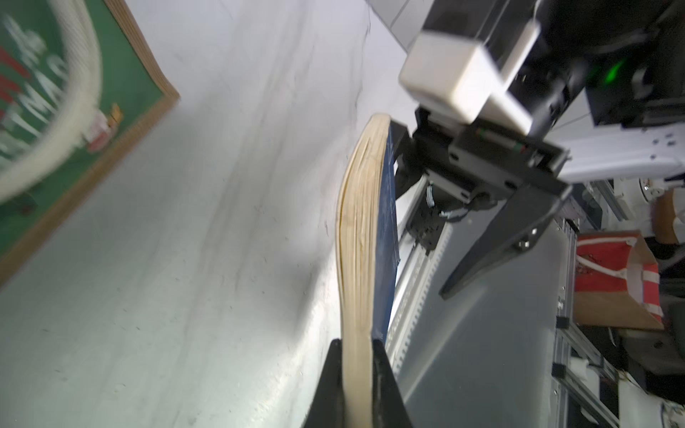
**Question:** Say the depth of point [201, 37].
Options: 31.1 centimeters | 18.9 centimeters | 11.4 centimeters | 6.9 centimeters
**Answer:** 31.1 centimeters

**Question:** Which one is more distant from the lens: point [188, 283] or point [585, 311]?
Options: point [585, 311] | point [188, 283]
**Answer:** point [585, 311]

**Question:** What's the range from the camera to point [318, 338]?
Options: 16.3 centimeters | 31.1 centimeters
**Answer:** 31.1 centimeters

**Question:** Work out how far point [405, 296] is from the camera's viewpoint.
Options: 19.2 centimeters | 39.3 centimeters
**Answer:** 39.3 centimeters

